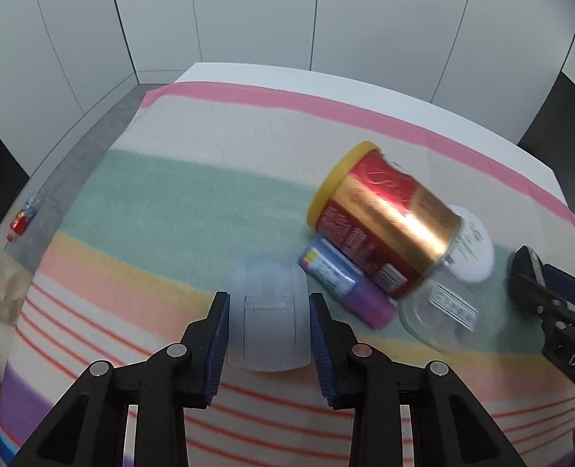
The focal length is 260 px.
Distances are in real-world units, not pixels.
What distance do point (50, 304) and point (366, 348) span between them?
0.18m

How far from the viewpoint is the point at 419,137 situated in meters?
0.21

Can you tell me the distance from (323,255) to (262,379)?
0.221 ft

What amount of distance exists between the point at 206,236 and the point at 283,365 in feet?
0.28

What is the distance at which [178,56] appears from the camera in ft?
2.95

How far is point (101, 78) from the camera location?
2.675 ft

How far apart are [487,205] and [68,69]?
1297 millimetres

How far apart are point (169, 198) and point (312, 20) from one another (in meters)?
0.88

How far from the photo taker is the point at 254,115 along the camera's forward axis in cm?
20.7

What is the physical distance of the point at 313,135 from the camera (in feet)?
0.65

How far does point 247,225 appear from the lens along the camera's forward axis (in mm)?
154

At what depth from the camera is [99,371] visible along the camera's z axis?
5.5 cm

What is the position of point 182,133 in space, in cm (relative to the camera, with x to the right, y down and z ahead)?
(-8.5, -8.3, 19.2)

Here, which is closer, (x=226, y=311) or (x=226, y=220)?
(x=226, y=311)

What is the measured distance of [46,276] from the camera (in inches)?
4.78

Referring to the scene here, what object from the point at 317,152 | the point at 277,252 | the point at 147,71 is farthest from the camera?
the point at 147,71

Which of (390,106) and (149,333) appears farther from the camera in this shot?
(390,106)

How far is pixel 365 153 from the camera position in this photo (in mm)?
113

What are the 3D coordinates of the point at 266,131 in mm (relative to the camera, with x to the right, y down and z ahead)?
(-16, -81, 197)

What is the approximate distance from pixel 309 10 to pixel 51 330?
3.252 feet

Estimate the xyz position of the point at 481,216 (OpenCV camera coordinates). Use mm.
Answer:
(160, -14, 174)

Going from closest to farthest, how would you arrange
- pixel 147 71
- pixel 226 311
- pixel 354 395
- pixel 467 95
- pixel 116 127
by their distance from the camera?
pixel 354 395, pixel 226 311, pixel 467 95, pixel 116 127, pixel 147 71
